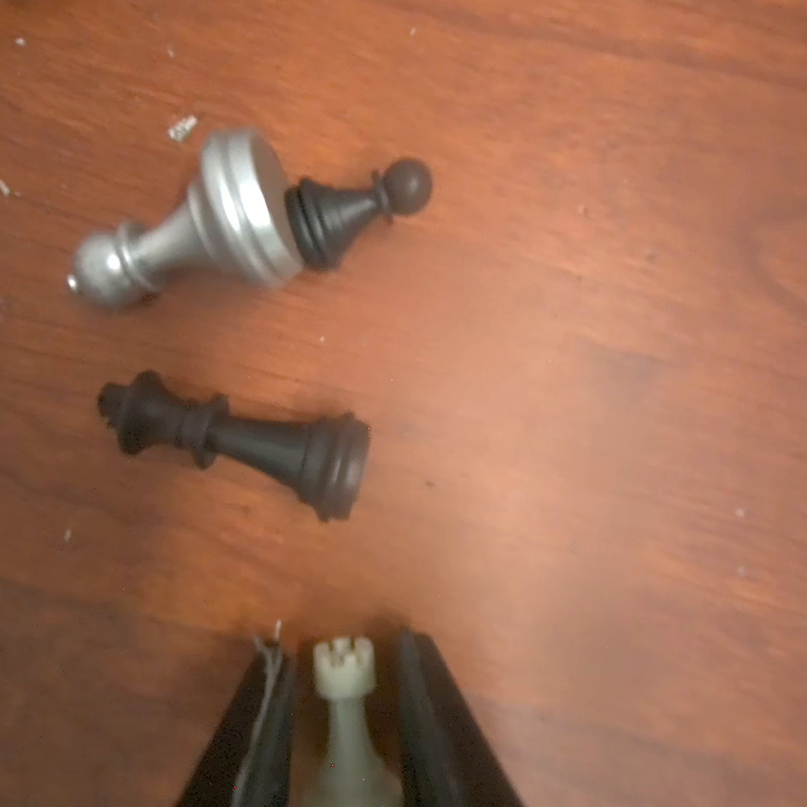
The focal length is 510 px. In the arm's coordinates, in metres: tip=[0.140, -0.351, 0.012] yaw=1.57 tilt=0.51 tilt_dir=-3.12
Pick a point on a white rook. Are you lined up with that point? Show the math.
White rook: at (345, 673)
Going straight down, the gripper lands at: (353, 644)
Offset right in the picture ≈ -0.002 m
Offset up in the picture ≈ -0.002 m
Picture right, in the arm's axes = (cos(yaw), sin(yaw)) = (cos(1.57), sin(1.57)) = (0.001, 1.000)
Picture up, in the arm's axes = (-sin(yaw), cos(yaw)) = (-1.000, 0.001)
Move = offset right × picture right + offset up × picture up = -0.002 × (0.001, 1.000) + (-0.002) × (-1.000, 0.001) = (0.002, -0.002) m
Goal = tip + move = (0.140, -0.351) + (0.002, -0.002) = (0.142, -0.353) m
Length of the move = √(0.002² + (-0.002)²) = 0.003 m
Lined up (within 0.02 m)? 0.003 < 0.02, so yes
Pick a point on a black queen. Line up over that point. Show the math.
Black queen: at (239, 444)
Going straight down, the gripper lands at: (353, 644)
Offset right in the picture ≈ -0.020 m
Offset up in the picture ≈ 0.036 m
Picture right, in the arm's axes = (cos(yaw), sin(yaw)) = (cos(1.57), sin(1.57)) = (0.001, 1.000)
Picture up, in the arm's axes = (-sin(yaw), cos(yaw)) = (-1.000, 0.001)
Move = offset right × picture right + offset up × picture up = -0.020 × (0.001, 1.000) + 0.036 × (-1.000, 0.001) = (-0.036, -0.020) m
Goal = tip + move = (0.140, -0.351) + (-0.036, -0.020) = (0.104, -0.371) m
Length of the move = √((-0.036)² + (-0.020)²) = 0.041 m
Lined up before moving (within 0.02 m)? 0.041 ≥ 0.02, so no
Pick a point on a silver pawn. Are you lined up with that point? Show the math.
Silver pawn: at (200, 224)
Going straight down, the gripper lands at: (353, 644)
Offset right in the picture ≈ -0.025 m
Offset up in the picture ≈ 0.070 m
Picture right, in the arm's axes = (cos(yaw), sin(yaw)) = (cos(1.57), sin(1.57)) = (0.001, 1.000)
Picture up, in the arm's axes = (-sin(yaw), cos(yaw)) = (-1.000, 0.001)
Move = offset right × picture right + offset up × picture up = -0.025 × (0.001, 1.000) + 0.070 × (-1.000, 0.001) = (-0.070, -0.025) m
Goal = tip + move = (0.140, -0.351) + (-0.070, -0.025) = (0.070, -0.376) m
Length of the move = √((-0.070)² + (-0.025)²) = 0.074 m
Lined up (within 0.02 m)? 0.074 ≥ 0.02, so no
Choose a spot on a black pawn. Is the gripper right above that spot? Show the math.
Black pawn: at (351, 206)
Going straight down, the gripper lands at: (353, 644)
Offset right in the picture ≈ 0.000 m
Offset up in the picture ≈ 0.074 m
Picture right, in the arm's axes = (cos(yaw), sin(yaw)) = (cos(1.57), sin(1.57)) = (0.001, 1.000)
Picture up, in the arm's axes = (-sin(yaw), cos(yaw)) = (-1.000, 0.001)
Move = offset right × picture right + offset up × picture up = 0.000 × (0.001, 1.000) + 0.074 × (-1.000, 0.001) = (-0.074, 0.000) m
Goal = tip + move = (0.140, -0.351) + (-0.074, 0.000) = (0.066, -0.351) m
Length of the move = √((-0.074)² + 0.000²) = 0.074 m
Lined up (within 0.02 m)? 0.074 ≥ 0.02, so no
